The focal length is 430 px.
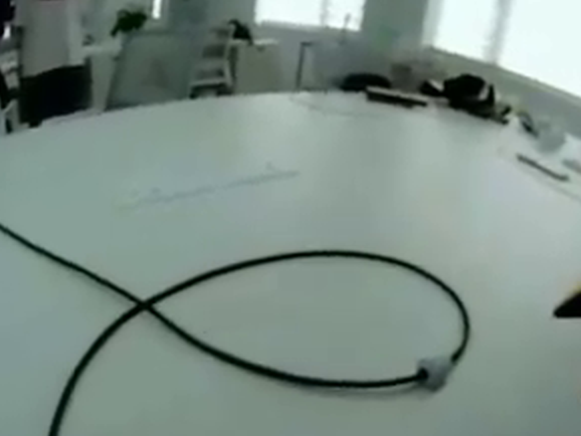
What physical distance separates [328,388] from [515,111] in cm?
159.7

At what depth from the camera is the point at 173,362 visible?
31.9cm

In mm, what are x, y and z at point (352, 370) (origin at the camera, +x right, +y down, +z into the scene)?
(50, 123, 324)

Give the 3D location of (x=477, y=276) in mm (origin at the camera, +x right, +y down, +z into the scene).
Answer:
(224, 65, 472)

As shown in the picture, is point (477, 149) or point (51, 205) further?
point (477, 149)

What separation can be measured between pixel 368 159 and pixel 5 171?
70.7 cm

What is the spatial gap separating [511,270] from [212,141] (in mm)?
598

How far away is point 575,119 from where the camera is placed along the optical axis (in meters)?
1.99

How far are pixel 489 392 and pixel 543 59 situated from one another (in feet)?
8.12

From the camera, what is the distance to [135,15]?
10.170 feet

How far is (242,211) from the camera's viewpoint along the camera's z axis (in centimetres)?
56.1

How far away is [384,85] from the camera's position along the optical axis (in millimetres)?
1676

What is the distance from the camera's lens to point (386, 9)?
2.91 m

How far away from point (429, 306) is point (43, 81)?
9.075ft

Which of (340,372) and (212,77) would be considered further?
(212,77)

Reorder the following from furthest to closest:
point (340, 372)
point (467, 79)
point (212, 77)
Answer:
point (212, 77) → point (467, 79) → point (340, 372)

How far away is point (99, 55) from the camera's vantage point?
9.310 feet

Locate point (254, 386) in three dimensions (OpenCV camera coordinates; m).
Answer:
(-0.029, 0.127, 0.304)

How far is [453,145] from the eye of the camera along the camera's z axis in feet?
3.30

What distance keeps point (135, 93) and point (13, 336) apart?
1357mm

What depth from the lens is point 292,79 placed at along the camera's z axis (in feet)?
12.69

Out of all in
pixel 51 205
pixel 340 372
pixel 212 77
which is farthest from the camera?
pixel 212 77

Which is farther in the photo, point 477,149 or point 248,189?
point 477,149
